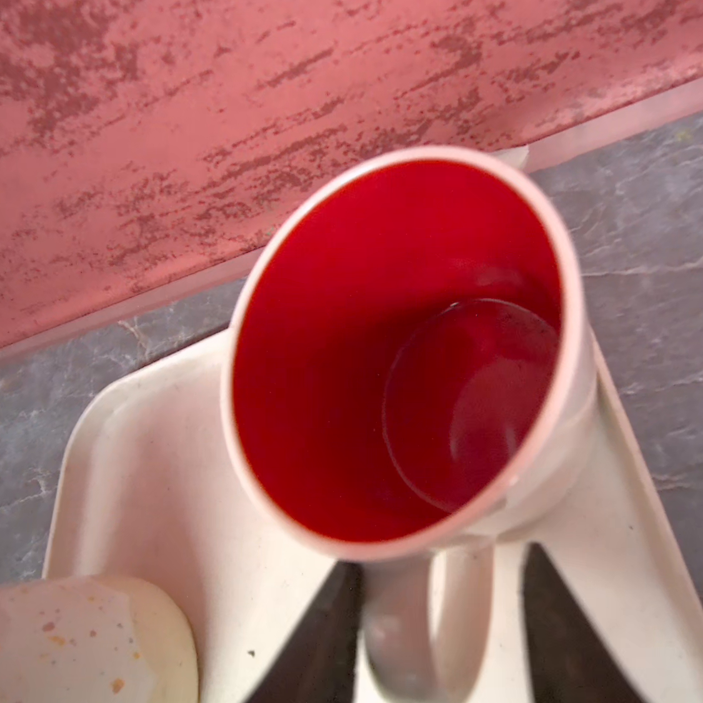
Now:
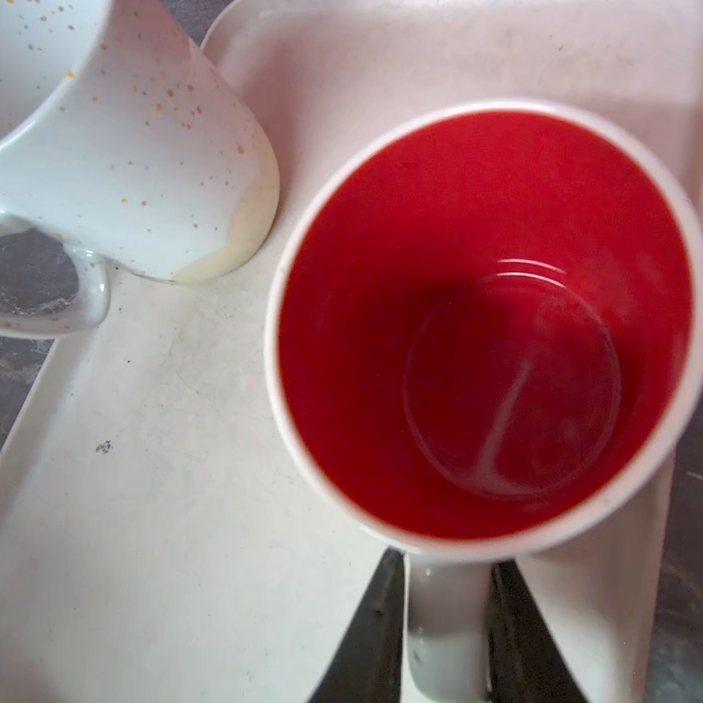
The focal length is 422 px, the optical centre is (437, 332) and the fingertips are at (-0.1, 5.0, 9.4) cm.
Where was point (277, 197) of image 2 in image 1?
[194, 671]
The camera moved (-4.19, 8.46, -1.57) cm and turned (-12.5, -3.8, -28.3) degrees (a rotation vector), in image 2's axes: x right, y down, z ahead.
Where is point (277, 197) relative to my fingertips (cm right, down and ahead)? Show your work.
Same point in image 1: (194, 671)
Lens distortion: small, but non-square pixels can throw off triangulation
Depth by eye ~ 19.5 cm
Right of the camera ~ -7.4 cm
Down from the camera ~ -5.8 cm
Offset = (right, down, depth) - fingertips = (-7.4, -5.8, 19.5) - (-0.1, 5.0, 9.4) = (-7.3, -10.8, 10.1) cm
Would the fingertips close on that exact spot? no
